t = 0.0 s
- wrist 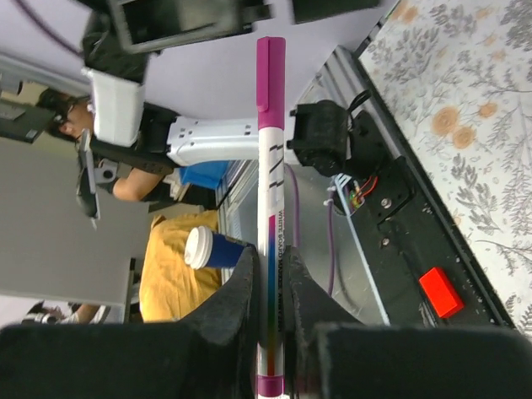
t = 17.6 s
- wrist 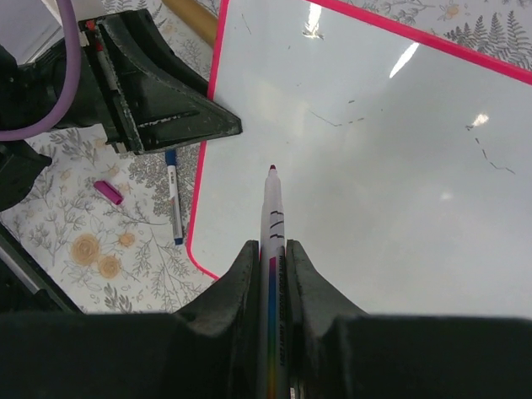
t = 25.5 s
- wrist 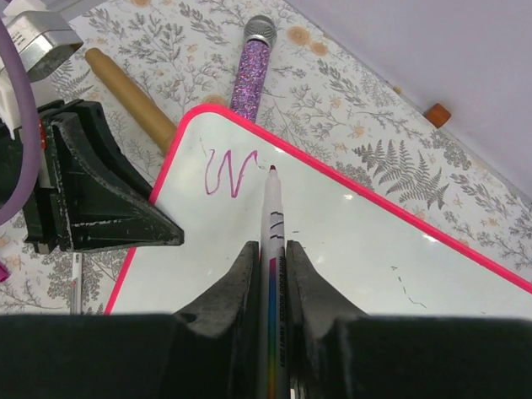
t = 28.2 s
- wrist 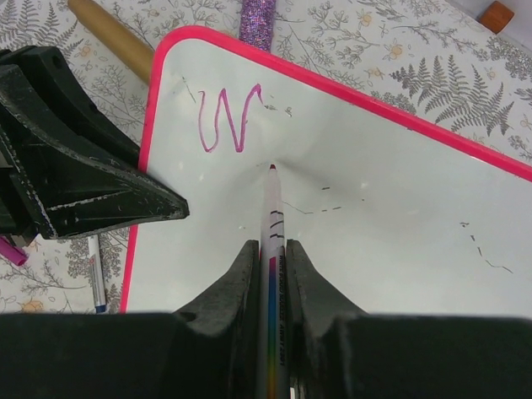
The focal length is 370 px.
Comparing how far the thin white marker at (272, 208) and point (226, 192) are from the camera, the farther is point (226, 192).
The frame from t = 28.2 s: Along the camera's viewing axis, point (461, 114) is 44 centimeters out.
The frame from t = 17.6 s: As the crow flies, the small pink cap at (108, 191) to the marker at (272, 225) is 38 centimeters.
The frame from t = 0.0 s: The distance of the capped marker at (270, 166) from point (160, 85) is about 70 centimeters.
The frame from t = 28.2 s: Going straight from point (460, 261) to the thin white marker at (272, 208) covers 12 centimeters.
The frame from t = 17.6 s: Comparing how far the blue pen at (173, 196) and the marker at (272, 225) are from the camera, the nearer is the marker.
